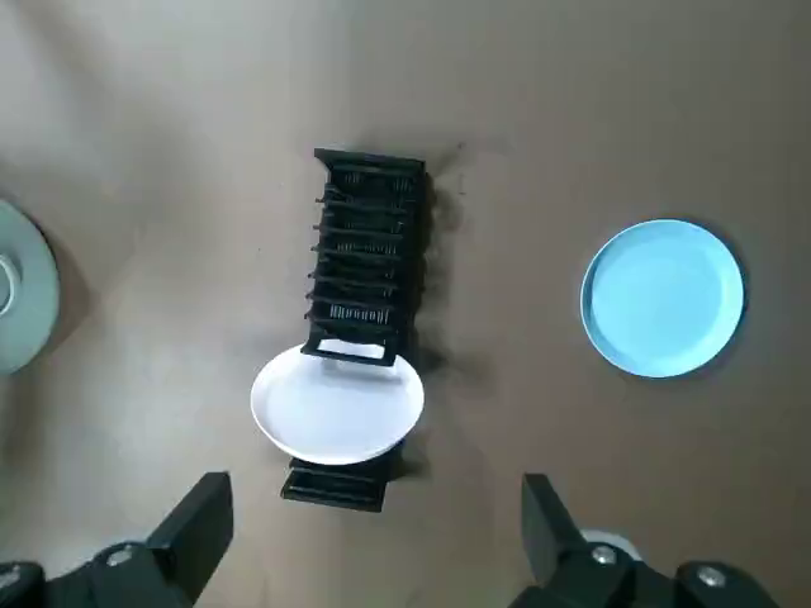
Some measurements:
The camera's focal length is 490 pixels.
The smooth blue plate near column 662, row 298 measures 186 mm across.
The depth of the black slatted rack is 567 mm.
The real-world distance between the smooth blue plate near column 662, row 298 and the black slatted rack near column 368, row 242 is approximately 356 mm.
